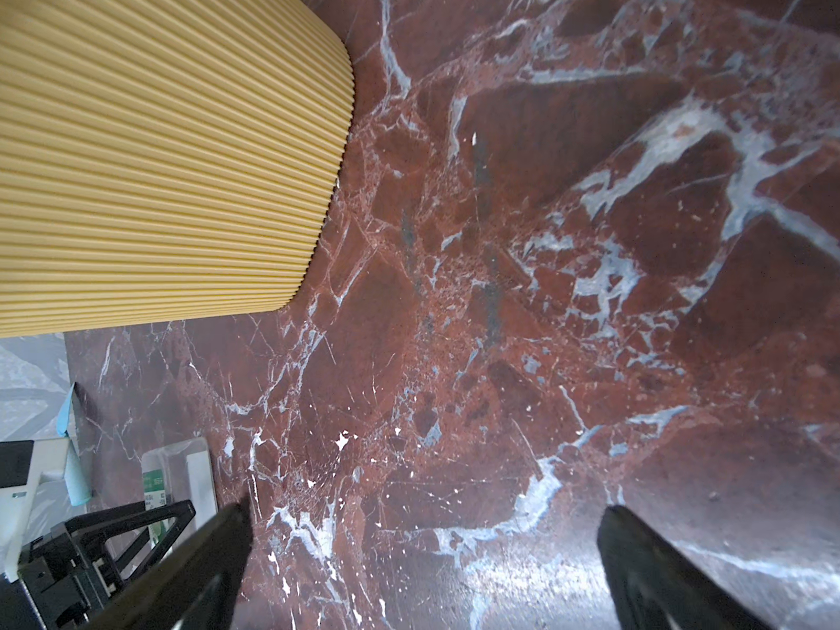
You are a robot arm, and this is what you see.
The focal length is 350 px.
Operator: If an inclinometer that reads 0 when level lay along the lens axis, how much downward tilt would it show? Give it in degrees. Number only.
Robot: 55
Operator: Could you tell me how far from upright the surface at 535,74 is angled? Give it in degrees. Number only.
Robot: 90
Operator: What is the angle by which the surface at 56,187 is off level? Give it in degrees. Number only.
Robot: 82
